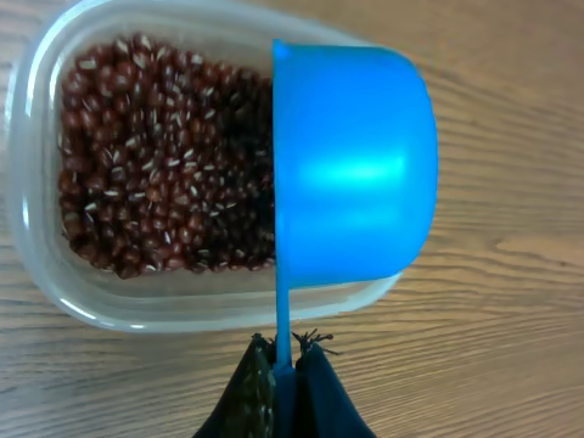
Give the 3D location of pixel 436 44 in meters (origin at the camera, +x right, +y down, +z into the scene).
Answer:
(0.099, -0.120, 0.268)

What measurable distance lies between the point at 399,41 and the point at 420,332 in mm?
212

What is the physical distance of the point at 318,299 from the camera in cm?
25.1

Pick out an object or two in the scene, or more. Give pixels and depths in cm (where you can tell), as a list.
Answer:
- clear tub (54, 274)
- blue scoop (354, 170): 9.7 cm

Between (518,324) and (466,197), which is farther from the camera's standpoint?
(518,324)

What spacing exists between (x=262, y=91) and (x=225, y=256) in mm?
77

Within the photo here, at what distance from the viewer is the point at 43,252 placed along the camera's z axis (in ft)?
0.596

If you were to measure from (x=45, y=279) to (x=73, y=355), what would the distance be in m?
0.042

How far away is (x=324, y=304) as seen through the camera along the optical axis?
0.254 meters

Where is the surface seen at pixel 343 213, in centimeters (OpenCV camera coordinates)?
(1.3, -0.1, 9.8)

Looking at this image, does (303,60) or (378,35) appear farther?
(378,35)

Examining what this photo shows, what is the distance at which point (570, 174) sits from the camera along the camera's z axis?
14.38 inches

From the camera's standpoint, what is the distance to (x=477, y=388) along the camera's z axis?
35.1 cm

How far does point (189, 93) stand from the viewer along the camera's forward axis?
0.166m

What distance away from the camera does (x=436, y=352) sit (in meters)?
0.317

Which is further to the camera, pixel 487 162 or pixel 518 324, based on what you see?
pixel 518 324

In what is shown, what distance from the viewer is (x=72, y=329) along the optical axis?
7.61 inches

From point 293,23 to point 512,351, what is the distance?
345mm
